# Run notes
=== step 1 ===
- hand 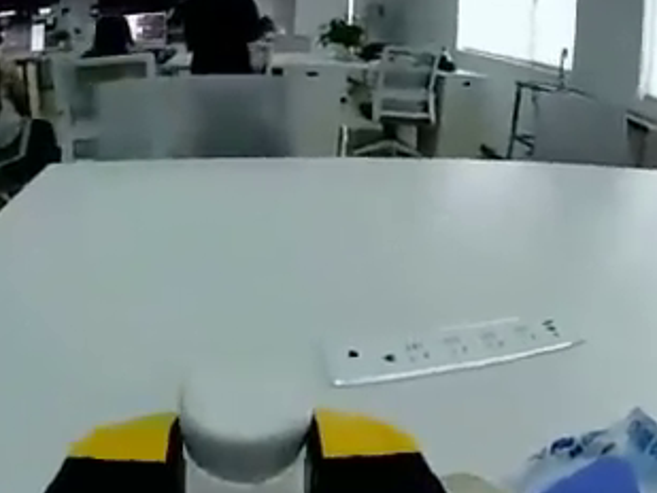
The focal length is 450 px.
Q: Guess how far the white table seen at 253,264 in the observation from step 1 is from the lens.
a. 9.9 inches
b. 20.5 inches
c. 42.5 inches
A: b.
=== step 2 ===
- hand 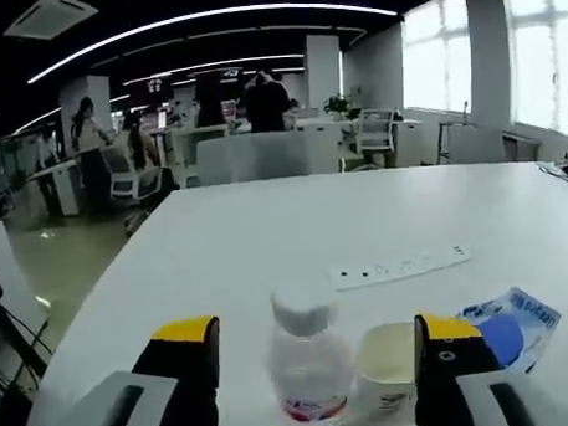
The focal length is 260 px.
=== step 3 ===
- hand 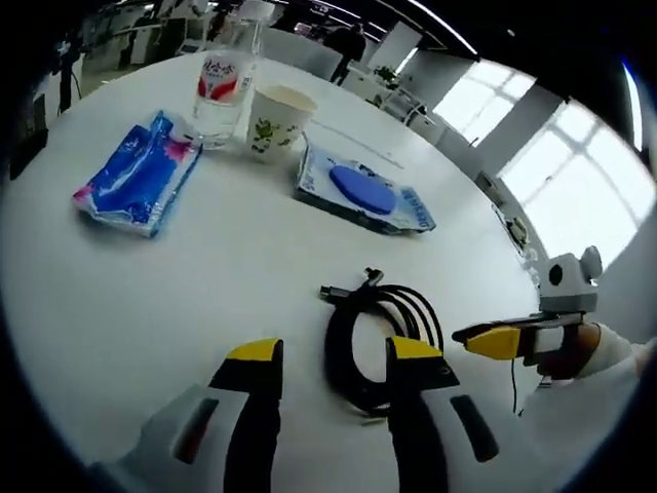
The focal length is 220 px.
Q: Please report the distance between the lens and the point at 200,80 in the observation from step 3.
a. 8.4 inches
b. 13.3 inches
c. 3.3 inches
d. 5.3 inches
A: d.
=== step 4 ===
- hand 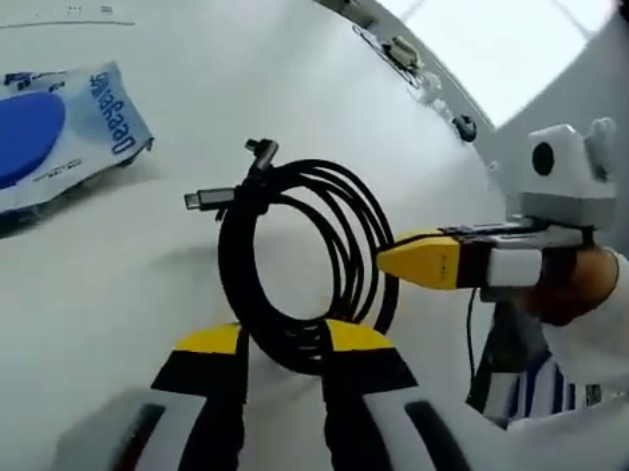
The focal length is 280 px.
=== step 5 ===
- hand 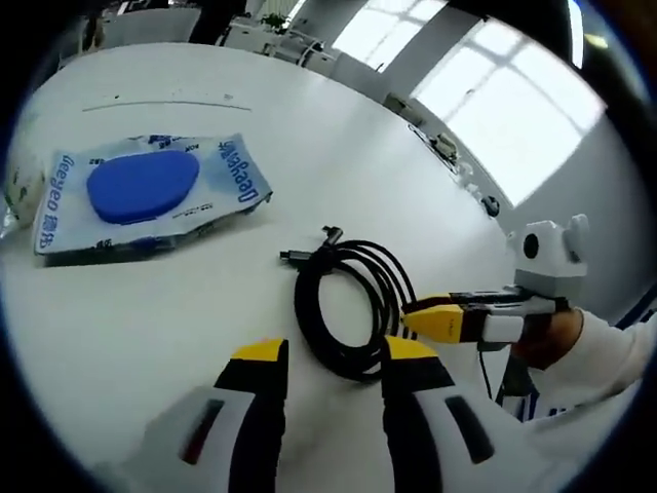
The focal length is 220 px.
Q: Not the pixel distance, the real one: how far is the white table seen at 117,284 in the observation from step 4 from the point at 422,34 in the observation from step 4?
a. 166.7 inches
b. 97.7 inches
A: b.
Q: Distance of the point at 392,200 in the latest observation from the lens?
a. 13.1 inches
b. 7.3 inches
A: a.
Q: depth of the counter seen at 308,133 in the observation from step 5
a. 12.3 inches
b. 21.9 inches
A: a.
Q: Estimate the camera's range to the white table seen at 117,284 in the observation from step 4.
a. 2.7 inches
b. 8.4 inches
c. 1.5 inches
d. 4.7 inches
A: d.
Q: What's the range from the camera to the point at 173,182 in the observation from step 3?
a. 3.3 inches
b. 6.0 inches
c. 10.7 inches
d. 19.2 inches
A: b.
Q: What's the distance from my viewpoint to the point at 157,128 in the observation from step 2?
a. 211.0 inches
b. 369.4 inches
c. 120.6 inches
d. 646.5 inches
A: c.
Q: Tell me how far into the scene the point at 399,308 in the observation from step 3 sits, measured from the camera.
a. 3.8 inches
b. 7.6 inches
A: b.
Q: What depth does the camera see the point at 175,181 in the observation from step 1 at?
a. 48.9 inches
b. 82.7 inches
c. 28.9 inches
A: c.
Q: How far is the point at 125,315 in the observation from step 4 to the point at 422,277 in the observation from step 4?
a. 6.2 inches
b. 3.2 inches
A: a.
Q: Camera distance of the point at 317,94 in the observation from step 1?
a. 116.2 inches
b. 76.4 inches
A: a.
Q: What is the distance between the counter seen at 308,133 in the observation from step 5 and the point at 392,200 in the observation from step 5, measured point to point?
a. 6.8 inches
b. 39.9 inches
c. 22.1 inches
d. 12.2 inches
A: a.
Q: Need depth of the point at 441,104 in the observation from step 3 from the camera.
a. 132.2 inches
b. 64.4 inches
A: a.
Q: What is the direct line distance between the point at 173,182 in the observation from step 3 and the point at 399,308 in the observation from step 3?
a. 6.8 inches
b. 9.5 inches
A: b.
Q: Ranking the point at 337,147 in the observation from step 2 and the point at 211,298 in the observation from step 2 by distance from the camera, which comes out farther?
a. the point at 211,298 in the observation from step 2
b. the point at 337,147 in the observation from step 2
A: b.
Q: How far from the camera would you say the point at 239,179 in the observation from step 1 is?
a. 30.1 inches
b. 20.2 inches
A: a.
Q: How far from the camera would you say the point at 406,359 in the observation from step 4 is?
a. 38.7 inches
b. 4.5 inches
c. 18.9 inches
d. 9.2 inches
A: d.
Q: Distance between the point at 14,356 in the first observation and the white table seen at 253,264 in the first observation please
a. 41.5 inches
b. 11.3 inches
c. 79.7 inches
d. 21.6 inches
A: b.
